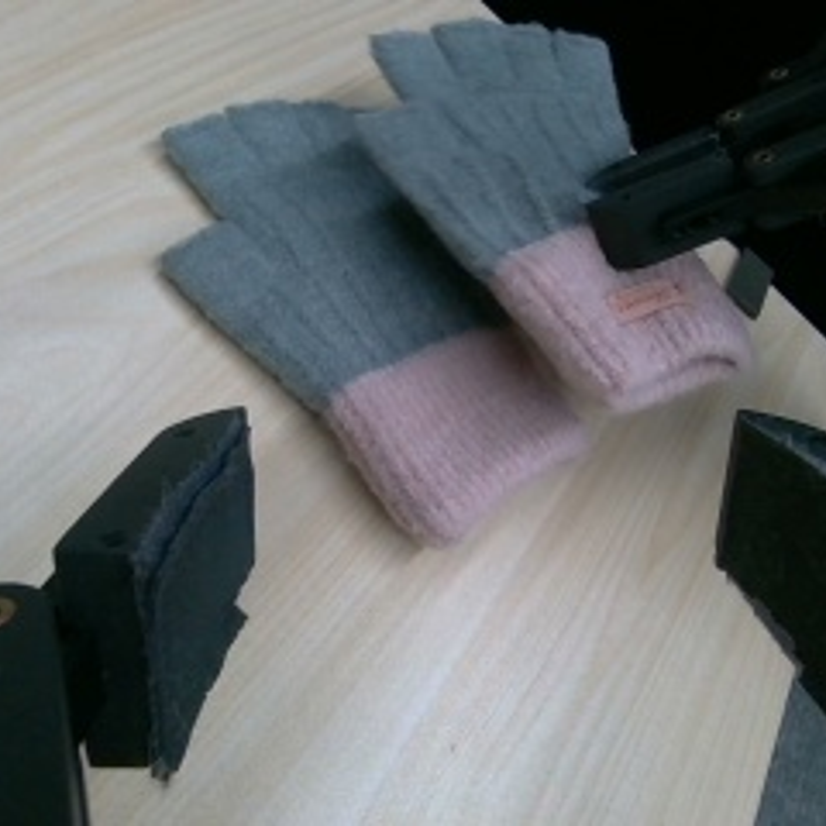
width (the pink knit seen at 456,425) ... 2 in
